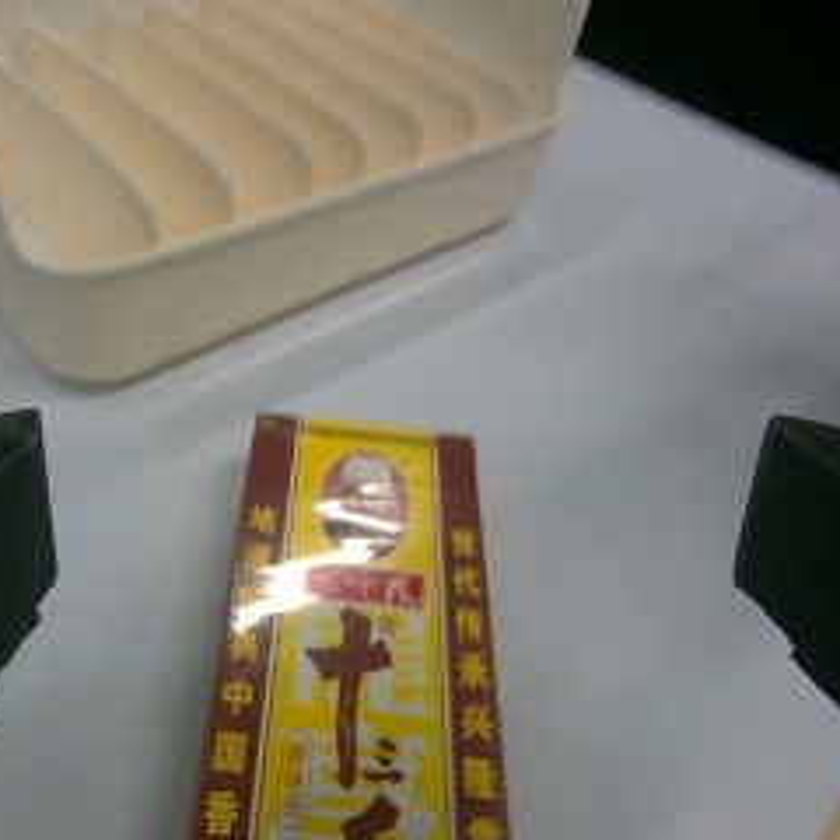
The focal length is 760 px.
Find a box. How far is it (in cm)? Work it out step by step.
Position in the image: (355, 708)
Opposite edges: (225, 628), (488, 628)
Apparent size = 488 - 225 = 263 px
True size ≈ 5.7 cm
Distance from the camera = focal length · true size / apparent size = 760 · 5.7 / 263 = 16.5 cm
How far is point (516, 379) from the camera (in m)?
0.259
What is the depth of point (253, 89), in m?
0.260
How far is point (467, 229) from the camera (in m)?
0.300
